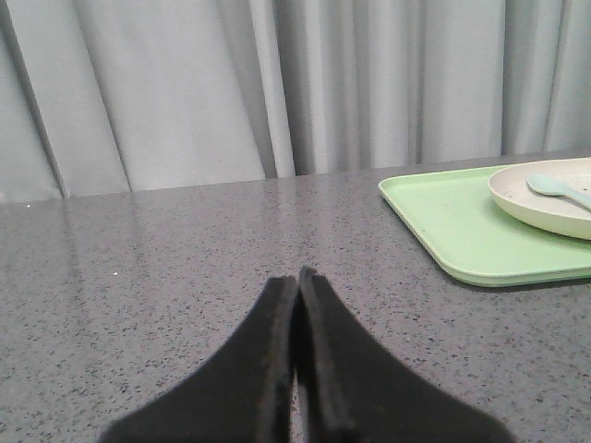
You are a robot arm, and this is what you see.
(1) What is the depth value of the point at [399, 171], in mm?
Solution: 643 millimeters
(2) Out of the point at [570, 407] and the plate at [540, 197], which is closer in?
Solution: the point at [570, 407]
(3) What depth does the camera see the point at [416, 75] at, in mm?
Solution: 645 millimeters
